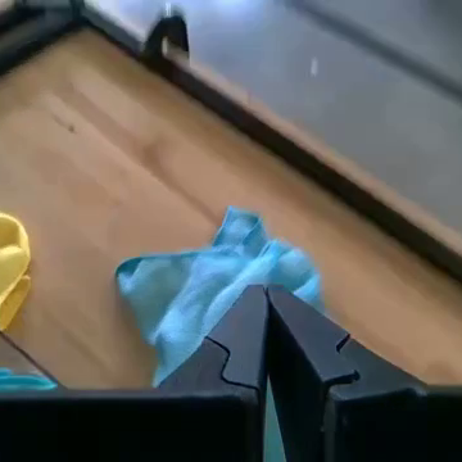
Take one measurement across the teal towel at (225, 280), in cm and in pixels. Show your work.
Physical span: about 13.6 cm
Edges: (137, 322), (296, 248)
Apparent span = sqrt((296 - 137)^2 + (322 - 248)^2) = 175 px
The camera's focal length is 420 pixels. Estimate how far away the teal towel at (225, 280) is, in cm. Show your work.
Distance from the camera = focal length * physical span / apparent span = 420 * 13.6 / 175 = 32.6 cm
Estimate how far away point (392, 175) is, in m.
1.448
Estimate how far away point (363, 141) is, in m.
1.518
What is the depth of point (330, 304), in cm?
35.4
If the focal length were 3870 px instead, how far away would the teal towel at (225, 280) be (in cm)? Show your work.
Distance from the camera = focal length * physical span / apparent span = 3870 * 13.6 / 175 = 300.8 cm
